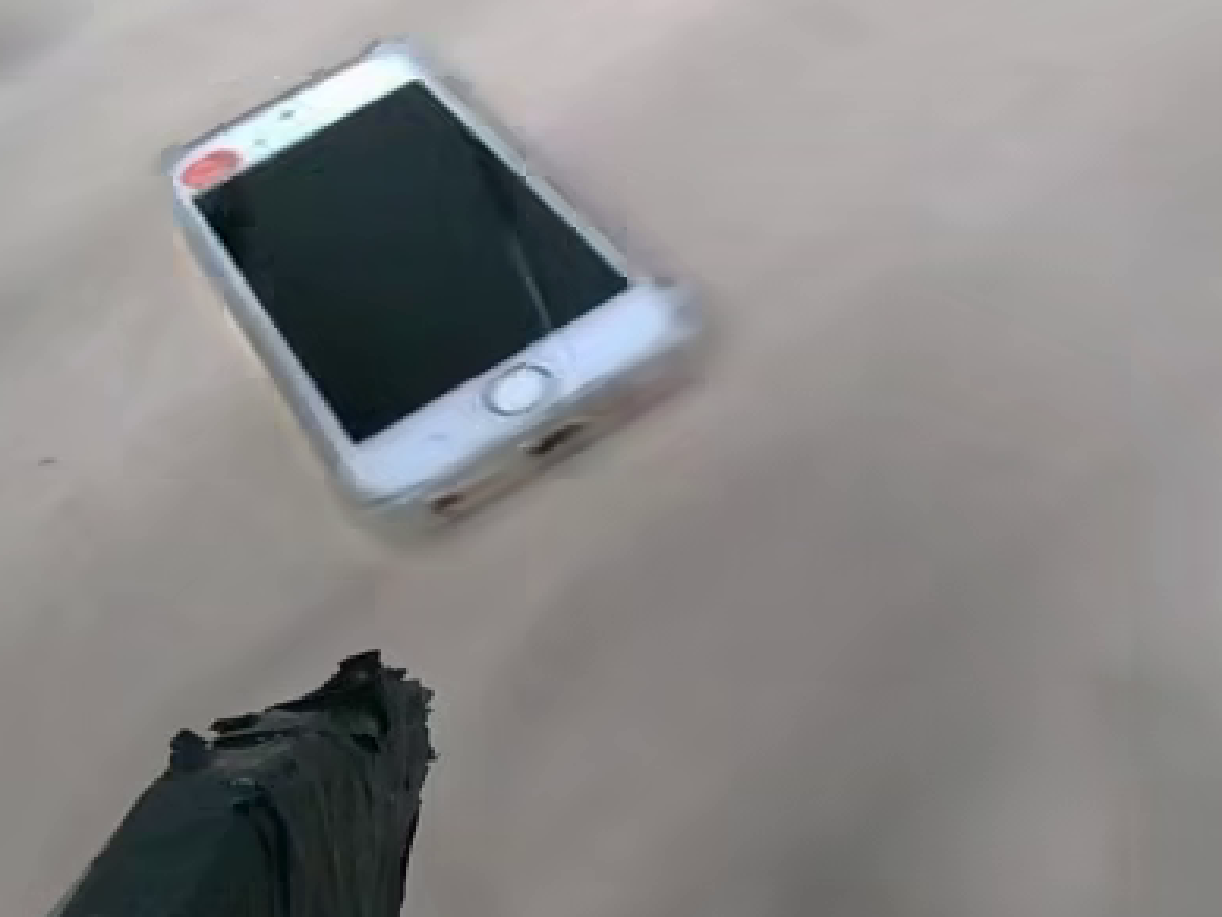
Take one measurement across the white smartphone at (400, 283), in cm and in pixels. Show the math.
Physical size: about 5.7 cm
Endpoints: (269, 367), (554, 186)
Size in the image = sqrt((554 - 269)^2 + (367 - 186)^2) = 338 px
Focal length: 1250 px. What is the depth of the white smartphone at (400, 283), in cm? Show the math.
Depth = focal length * physical size / size in the image = 1250 * 5.7 / 338 = 21.1 cm
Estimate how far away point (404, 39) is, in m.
0.273
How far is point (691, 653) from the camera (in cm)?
15.8
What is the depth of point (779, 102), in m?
0.228
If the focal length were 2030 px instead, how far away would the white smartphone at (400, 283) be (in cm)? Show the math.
Depth = focal length * physical size / size in the image = 2030 * 5.7 / 338 = 34.2 cm
